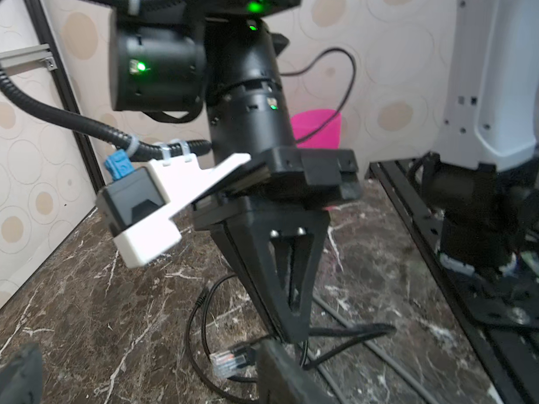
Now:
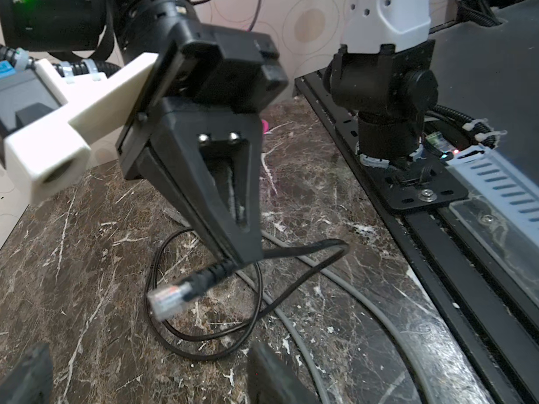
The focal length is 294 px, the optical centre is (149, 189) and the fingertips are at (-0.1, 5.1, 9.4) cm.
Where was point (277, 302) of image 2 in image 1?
[335, 378]
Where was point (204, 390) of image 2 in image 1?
out of view
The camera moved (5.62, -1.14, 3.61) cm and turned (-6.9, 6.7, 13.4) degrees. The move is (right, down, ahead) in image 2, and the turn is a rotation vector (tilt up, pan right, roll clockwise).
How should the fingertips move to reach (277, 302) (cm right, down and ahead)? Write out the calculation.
Same point in image 1: (335, 378)
Lens distortion: small
Without the rotation = (335, 378) rotated by (6.9, -6.7, -13.4) degrees = (311, 284)
Parallax in x = 311 - 277 = 34 px
Pixels from centre = 311 - 149 = 162 px
Depth = (focal length * move right - pixels from centre * move ahead) / parallax = (294 * 5.62 - 162 * 3.61) / 34 = (1652.28 - 584.82) / 34 = 1067.46 / 34 = 31.4 cm
Right of the camera: about 13.8 cm
Down from the camera: about 11.3 cm
Offset = (right, down, depth) - fingertips = (13.8, 11.3, 31.4) - (-0.1, 5.1, 9.4) = (13.9, 6.2, 22.0) cm
Between the fingers? no
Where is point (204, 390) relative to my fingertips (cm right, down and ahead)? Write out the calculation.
Same point in image 1: out of view, so can't triangulate
Depth by eye: about 29.1 cm
Right of the camera: about 5.6 cm
Down from the camera: about 18.6 cm
Offset = (right, down, depth) - fingertips = (5.6, 18.6, 29.1) - (-0.1, 5.1, 9.4) = (5.7, 13.5, 19.7) cm
Between the fingers? no
